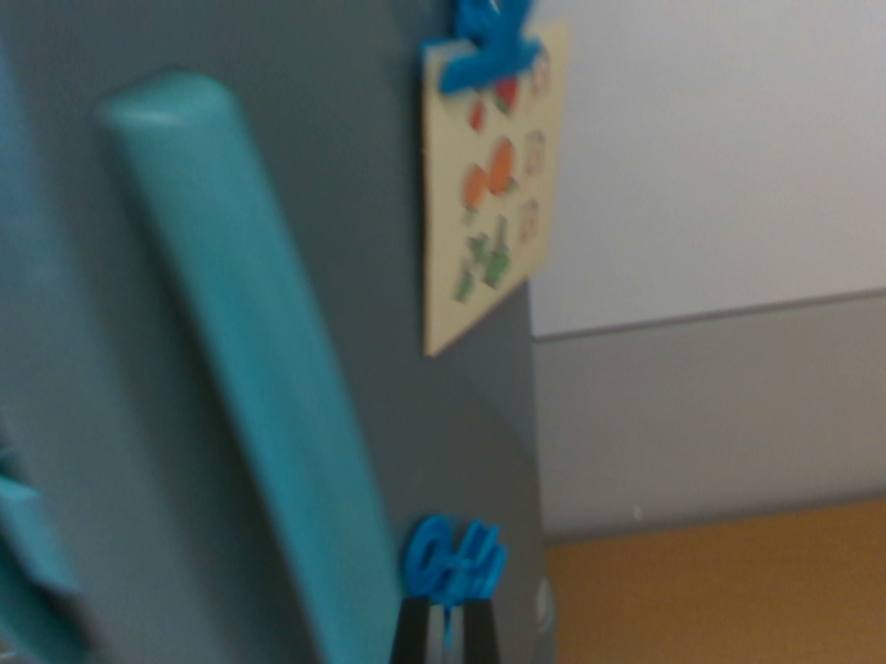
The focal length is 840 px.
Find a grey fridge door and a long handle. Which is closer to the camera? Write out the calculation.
Grey fridge door: at (374, 179), depth ≈ 18.6 cm
Long handle: at (263, 403), depth ≈ 14.5 cm
Depths: 14.5 < 18.6
Closer to the camera: long handle
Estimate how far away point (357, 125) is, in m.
0.176
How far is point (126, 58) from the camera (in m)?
0.123
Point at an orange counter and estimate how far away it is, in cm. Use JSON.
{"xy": [735, 588], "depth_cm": 48.9}
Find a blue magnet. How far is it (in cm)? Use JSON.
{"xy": [483, 43], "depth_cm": 19.9}
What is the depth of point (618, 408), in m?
0.481
